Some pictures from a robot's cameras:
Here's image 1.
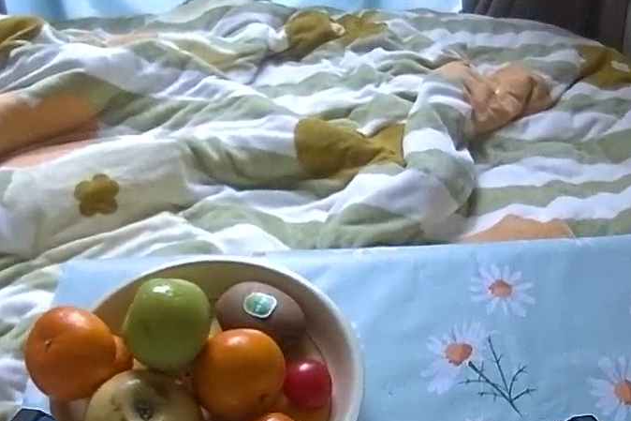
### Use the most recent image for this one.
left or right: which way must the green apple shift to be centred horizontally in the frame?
Right

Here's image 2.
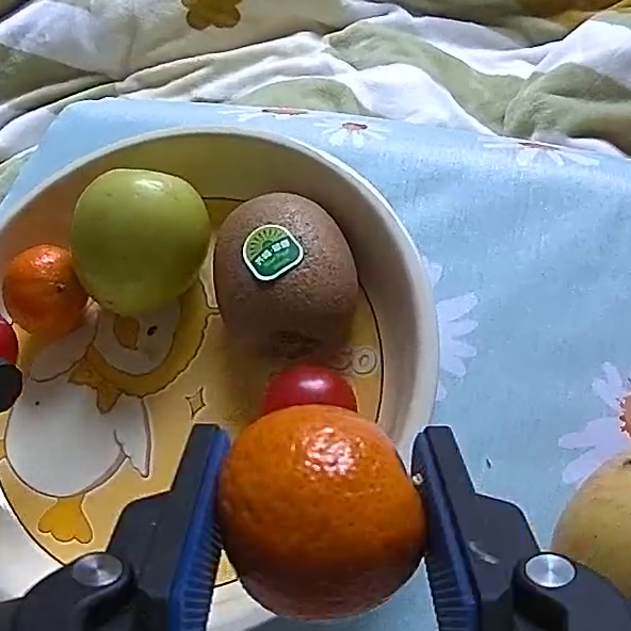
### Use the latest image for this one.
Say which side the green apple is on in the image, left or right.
Left

